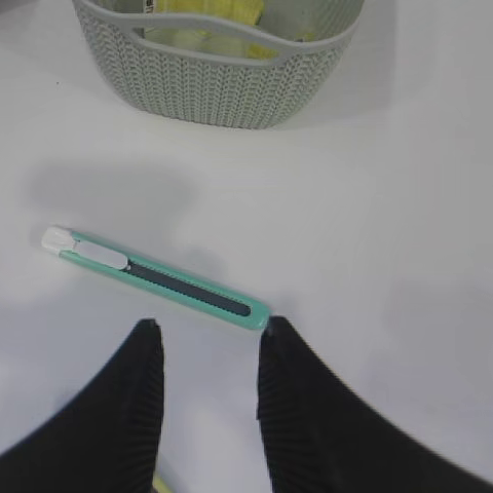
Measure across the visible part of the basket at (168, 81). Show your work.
True size ≈ 12.8 cm
Edges: (98, 64), (336, 64)
Size in the image = 336 - 98 = 238 px
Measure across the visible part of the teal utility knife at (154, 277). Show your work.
True size ≈ 1.6 cm
Edges: (150, 291), (160, 264)
Size in the image = √((160 - 150)² + (291 - 264)²) = 29 px
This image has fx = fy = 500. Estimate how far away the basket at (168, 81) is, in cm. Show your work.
Distance = focal length · true size / size in the image = 500 · 12.8 / 238 = 26.9 cm
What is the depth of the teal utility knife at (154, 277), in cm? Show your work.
Distance = focal length · true size / size in the image = 500 · 1.6 / 29 = 27.6 cm
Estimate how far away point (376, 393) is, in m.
0.262
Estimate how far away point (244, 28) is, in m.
0.221
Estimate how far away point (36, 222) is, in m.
0.288
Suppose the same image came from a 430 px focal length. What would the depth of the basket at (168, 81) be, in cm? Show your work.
Distance = focal length · true size / size in the image = 430 · 12.8 / 238 = 23.1 cm
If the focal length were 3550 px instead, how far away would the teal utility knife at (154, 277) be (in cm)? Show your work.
Distance = focal length · true size / size in the image = 3550 · 1.6 / 29 = 195.9 cm
